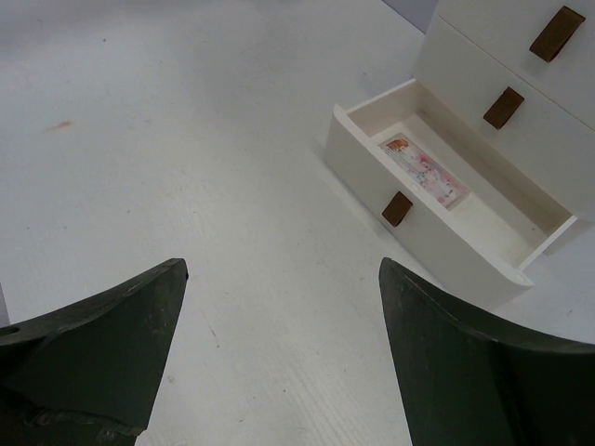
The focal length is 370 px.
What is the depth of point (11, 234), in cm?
37.9
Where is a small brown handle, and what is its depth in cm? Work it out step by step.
Position in the image: (559, 32)
Opposite edges: (546, 25), (566, 41)
Apparent size = sqrt((566 - 546)**2 + (41 - 25)**2) = 26 px
Actual size ~ 2.0 cm
Depth = focal length * actual size / apparent size = 370 * 2.0 / 26 = 28.5 cm
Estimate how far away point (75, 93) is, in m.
0.496
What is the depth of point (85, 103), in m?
0.487
